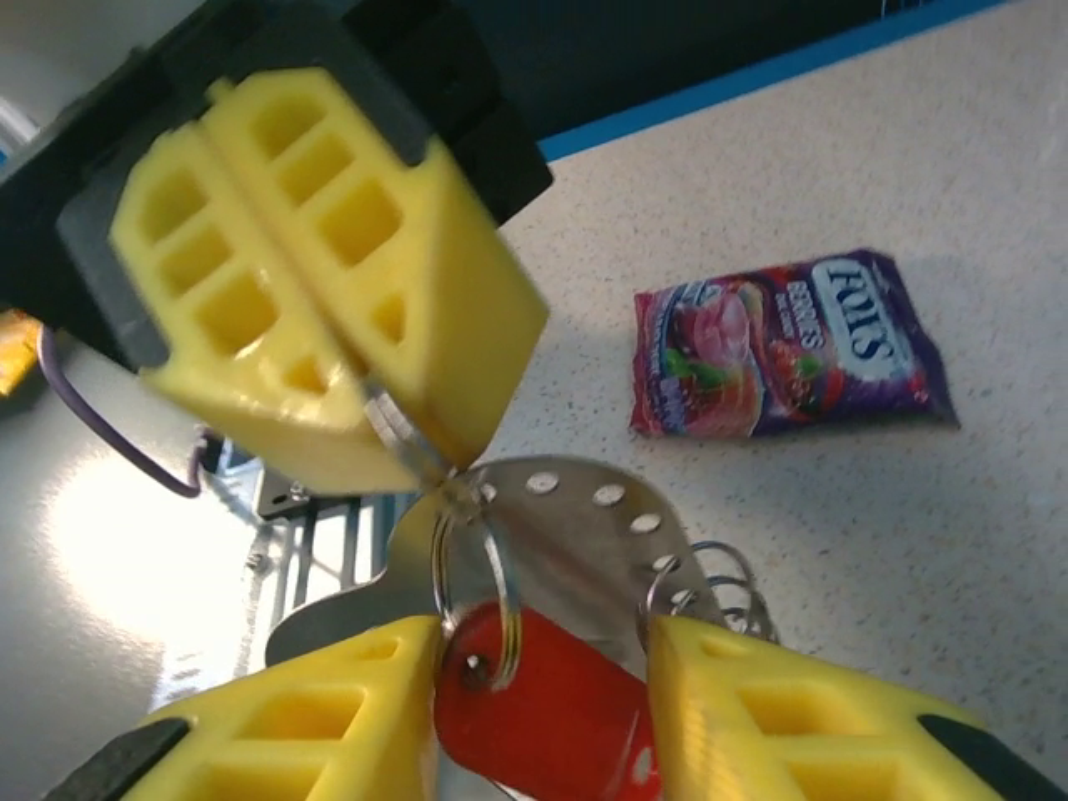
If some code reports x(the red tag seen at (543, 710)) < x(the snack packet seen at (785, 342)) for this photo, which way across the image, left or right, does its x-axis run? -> right
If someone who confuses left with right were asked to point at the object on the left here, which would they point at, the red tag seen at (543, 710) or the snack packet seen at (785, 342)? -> the snack packet
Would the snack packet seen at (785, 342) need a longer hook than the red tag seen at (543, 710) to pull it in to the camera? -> yes
